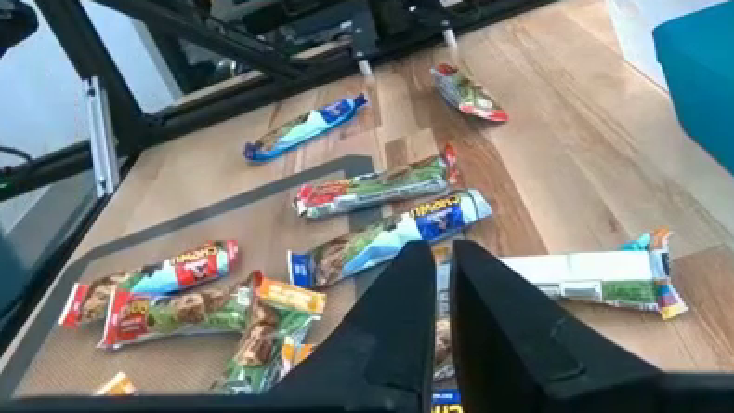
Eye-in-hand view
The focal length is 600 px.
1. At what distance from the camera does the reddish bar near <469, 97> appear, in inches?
19.9 in
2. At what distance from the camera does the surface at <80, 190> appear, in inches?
28.3 in
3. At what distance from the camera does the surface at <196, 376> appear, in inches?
14.2 in
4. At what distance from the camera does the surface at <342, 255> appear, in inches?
14.9 in
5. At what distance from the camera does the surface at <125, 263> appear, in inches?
20.8 in
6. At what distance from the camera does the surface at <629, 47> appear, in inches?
18.6 in
